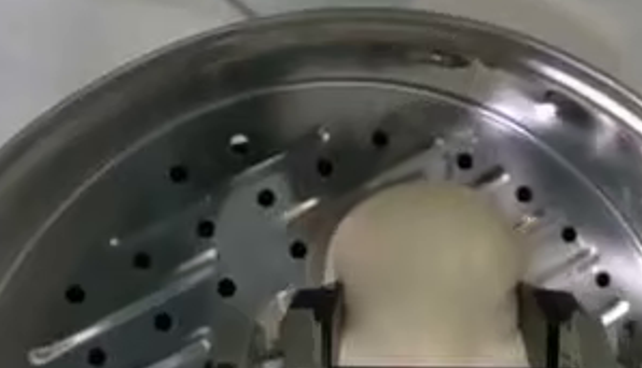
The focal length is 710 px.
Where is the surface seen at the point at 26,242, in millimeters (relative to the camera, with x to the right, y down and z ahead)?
(-97, 19, 248)

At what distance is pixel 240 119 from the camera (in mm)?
268

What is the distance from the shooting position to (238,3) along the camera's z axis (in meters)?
0.423

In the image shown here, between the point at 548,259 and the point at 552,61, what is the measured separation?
0.080 metres

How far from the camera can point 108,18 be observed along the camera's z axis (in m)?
0.421

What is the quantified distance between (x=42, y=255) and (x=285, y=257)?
8.4 cm

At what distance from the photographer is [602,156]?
0.233 m

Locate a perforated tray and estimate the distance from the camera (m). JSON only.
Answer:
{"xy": [132, 295], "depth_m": 0.267}

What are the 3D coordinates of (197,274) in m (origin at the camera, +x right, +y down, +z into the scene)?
(-0.044, 0.033, 0.268)

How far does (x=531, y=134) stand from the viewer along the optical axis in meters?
0.250

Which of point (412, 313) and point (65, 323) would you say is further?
point (65, 323)

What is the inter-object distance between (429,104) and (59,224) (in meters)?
0.140

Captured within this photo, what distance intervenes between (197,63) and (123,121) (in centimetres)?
3.4

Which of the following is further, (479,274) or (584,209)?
(584,209)

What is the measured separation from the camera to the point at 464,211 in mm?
239

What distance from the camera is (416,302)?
234 mm

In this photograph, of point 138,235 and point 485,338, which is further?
point 138,235

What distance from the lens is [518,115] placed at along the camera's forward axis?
0.809 feet

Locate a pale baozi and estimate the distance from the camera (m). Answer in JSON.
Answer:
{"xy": [425, 274], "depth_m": 0.235}
